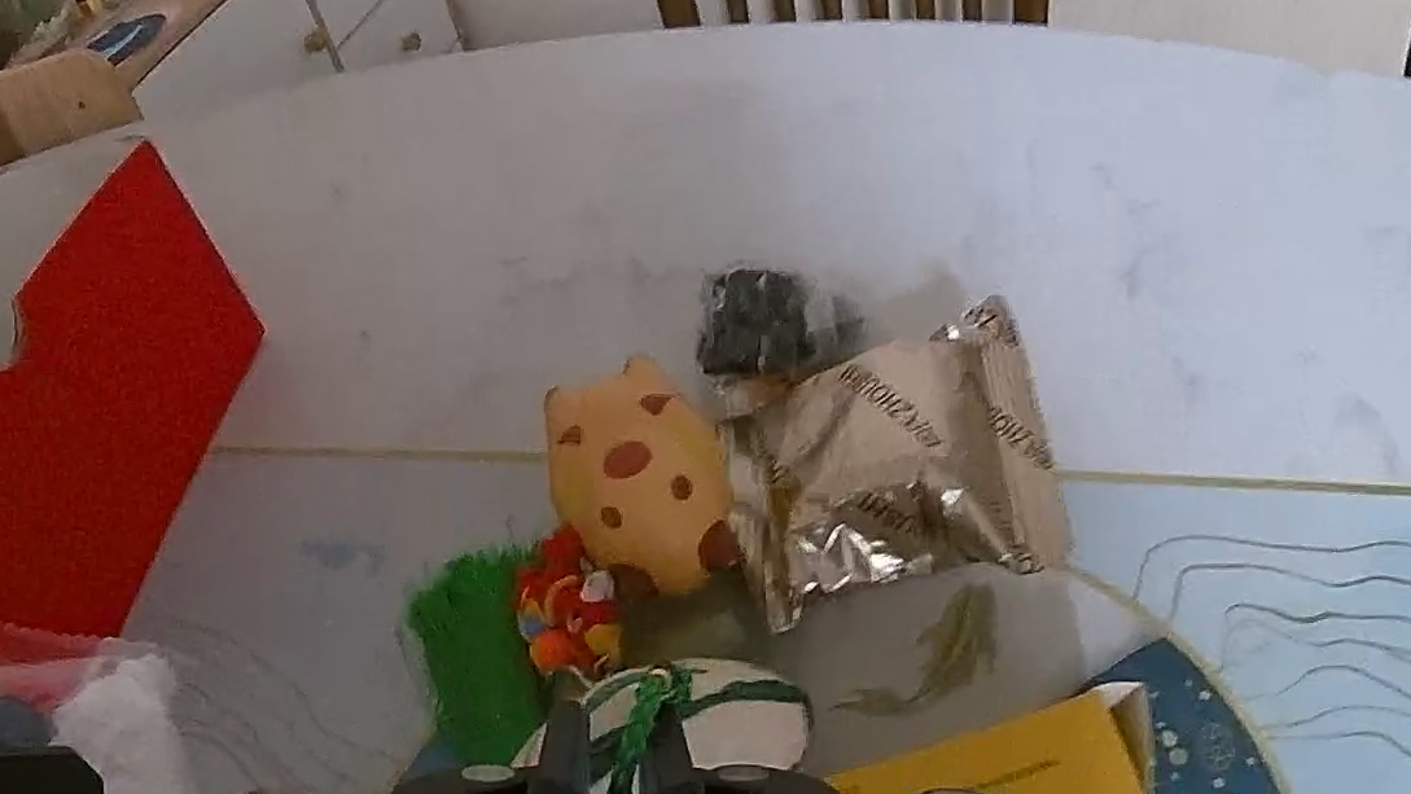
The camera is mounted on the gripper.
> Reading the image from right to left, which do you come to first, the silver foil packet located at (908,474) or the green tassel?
the silver foil packet
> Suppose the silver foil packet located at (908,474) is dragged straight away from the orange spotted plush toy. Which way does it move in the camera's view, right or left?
right
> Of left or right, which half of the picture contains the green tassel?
left
